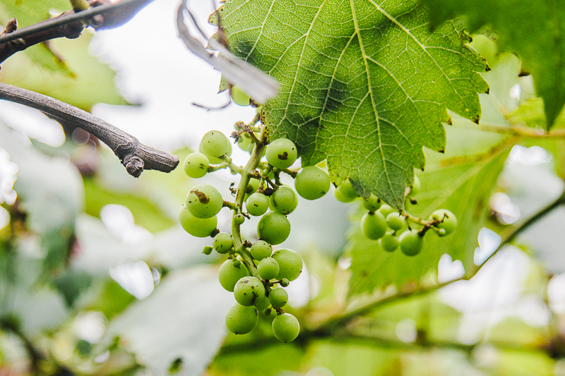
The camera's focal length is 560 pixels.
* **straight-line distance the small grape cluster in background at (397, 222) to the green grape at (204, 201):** 8 cm
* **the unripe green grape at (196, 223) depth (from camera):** 20 cm
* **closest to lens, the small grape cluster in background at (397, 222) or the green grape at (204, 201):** the green grape
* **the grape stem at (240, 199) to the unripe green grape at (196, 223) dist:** 2 cm
